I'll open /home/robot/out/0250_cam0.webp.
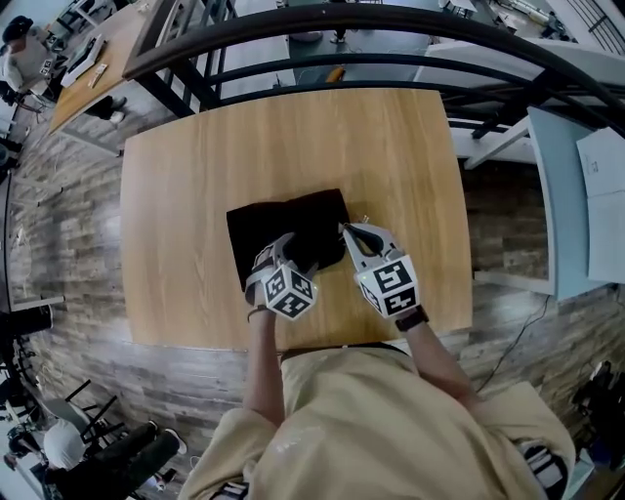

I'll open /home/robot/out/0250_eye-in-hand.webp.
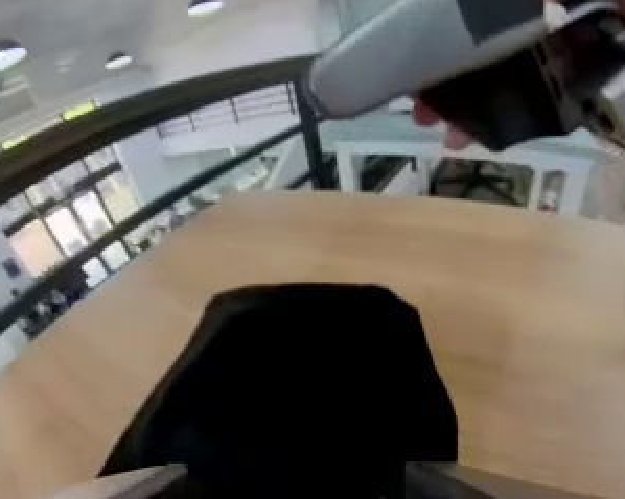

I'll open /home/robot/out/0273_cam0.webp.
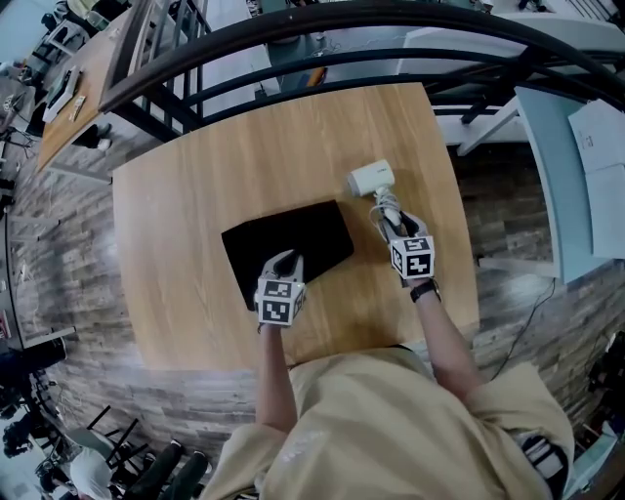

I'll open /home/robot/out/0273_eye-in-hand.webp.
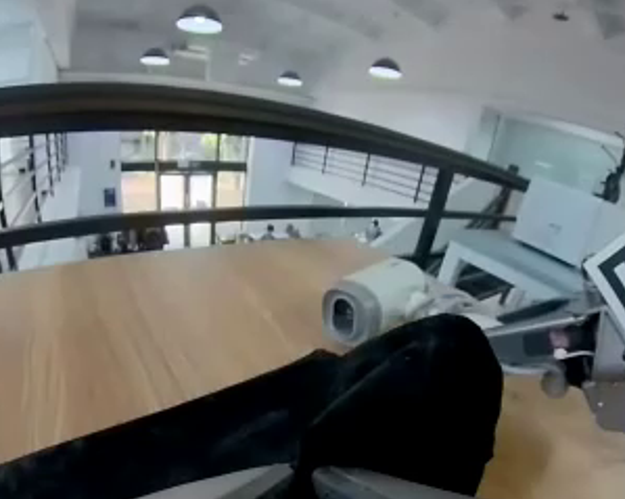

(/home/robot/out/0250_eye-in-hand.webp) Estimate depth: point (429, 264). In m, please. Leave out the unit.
0.37
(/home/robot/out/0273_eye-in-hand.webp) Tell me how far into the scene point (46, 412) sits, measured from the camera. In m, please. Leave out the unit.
0.17
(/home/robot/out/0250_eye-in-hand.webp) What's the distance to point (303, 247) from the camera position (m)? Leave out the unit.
0.45
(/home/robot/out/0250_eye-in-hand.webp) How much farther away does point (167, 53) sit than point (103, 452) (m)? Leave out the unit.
5.83
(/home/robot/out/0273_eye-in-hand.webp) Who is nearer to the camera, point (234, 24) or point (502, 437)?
point (502, 437)
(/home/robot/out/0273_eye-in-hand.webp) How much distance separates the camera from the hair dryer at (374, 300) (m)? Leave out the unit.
0.31
